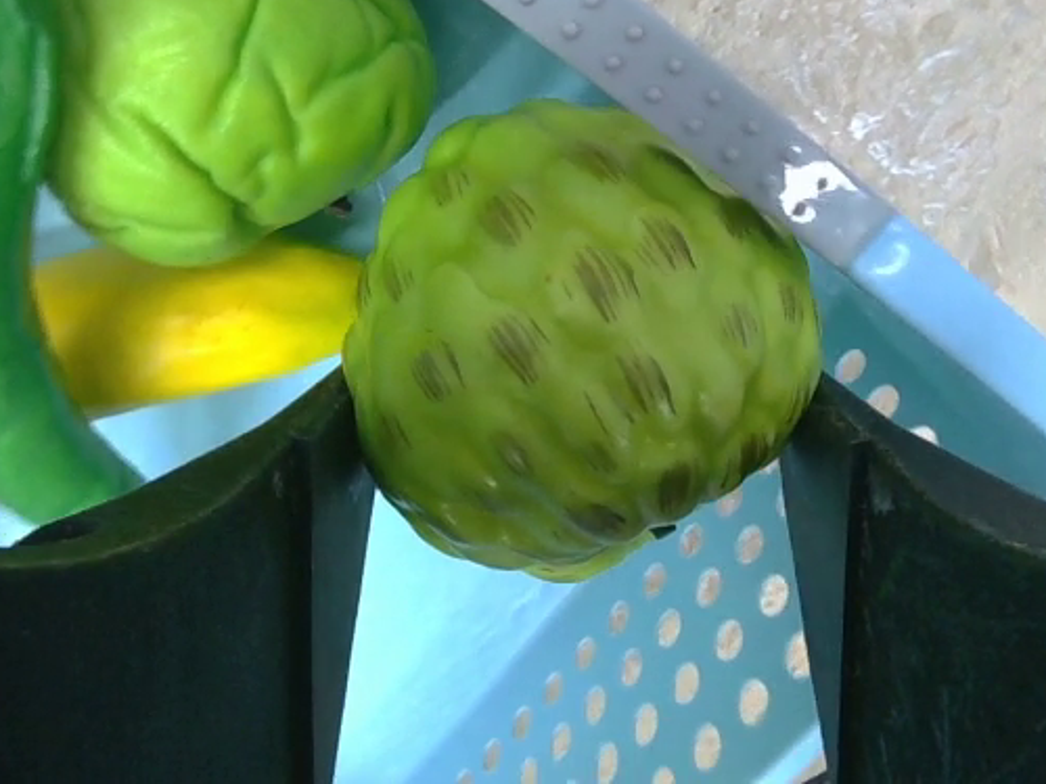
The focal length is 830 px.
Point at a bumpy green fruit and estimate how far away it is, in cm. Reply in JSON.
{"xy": [576, 283], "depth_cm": 10.3}
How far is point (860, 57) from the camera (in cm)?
18.5
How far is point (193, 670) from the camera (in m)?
0.07
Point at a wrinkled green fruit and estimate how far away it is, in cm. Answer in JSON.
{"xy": [199, 34], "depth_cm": 10.9}
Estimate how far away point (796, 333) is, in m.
0.12
